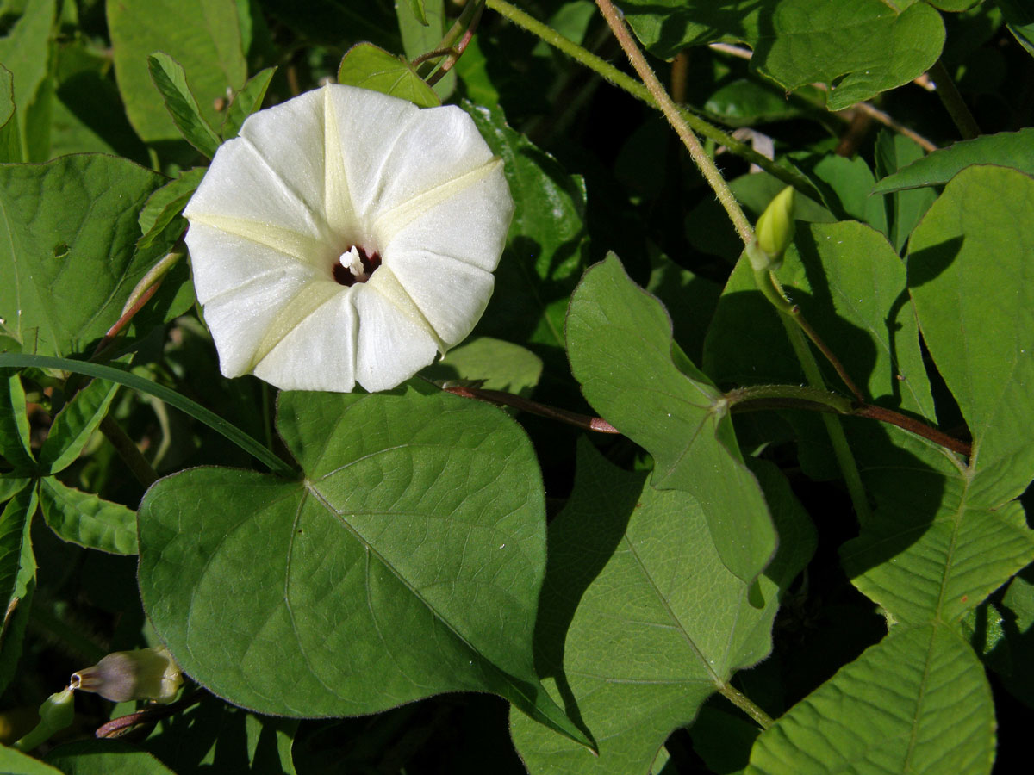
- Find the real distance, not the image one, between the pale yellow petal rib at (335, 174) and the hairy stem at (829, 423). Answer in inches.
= 2.0
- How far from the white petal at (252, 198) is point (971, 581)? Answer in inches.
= 2.8
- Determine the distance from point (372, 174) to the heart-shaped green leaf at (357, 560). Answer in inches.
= 1.4
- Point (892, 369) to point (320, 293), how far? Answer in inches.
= 2.1
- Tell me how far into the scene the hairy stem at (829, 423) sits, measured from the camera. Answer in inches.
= 4.8
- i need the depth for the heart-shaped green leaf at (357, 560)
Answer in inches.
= 4.6
